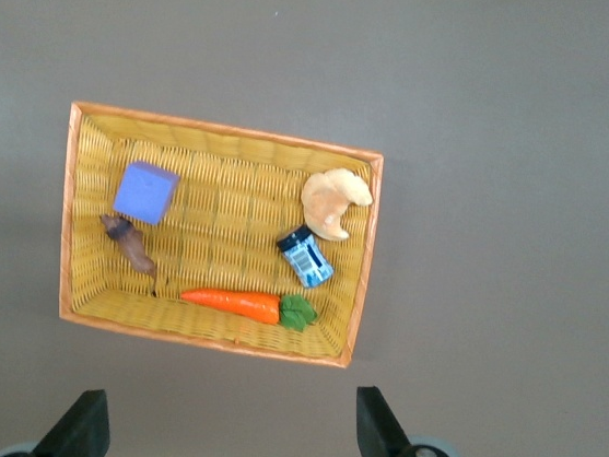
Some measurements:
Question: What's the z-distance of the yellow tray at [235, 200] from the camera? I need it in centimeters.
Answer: approximately 58.3 centimeters

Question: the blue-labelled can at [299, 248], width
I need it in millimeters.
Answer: approximately 41 millimeters

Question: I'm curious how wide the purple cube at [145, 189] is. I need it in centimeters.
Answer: approximately 6.3 centimeters

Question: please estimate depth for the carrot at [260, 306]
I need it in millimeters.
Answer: approximately 567 millimeters

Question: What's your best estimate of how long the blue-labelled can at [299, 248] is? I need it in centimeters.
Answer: approximately 7.8 centimeters

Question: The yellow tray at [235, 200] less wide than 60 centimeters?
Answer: yep

